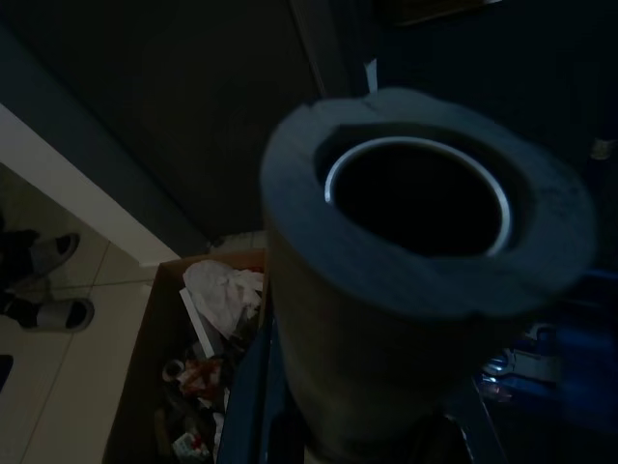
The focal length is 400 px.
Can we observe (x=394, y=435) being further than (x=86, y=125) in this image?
No

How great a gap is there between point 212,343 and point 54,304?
59.9 cm

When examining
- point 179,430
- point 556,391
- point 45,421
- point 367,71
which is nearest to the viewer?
point 556,391

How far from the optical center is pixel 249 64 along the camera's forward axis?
2.150 ft

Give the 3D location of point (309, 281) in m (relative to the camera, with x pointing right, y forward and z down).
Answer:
(0.000, 0.043, 0.006)

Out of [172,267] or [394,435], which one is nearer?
[394,435]

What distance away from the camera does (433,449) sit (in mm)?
68

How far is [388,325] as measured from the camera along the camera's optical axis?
0.041 metres

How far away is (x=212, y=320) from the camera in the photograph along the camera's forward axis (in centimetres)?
86.4

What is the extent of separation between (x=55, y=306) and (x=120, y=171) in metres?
0.554

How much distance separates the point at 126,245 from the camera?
0.968 m

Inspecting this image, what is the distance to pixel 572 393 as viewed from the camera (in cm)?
67.7

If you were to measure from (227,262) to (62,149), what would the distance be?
0.391 m

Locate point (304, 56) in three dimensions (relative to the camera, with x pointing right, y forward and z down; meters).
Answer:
(-0.011, 0.641, -0.283)

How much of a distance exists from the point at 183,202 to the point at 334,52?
0.540 meters

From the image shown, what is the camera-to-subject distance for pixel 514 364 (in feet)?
2.364

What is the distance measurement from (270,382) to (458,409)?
32 mm

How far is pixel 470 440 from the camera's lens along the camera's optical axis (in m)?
0.062

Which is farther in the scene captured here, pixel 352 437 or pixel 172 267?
pixel 172 267

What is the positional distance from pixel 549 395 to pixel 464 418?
0.782 meters

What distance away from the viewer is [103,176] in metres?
0.803

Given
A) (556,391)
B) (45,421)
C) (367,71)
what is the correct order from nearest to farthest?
(556,391) < (45,421) < (367,71)

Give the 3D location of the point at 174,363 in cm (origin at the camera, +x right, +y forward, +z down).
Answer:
(-29.9, 85.0, 29.2)
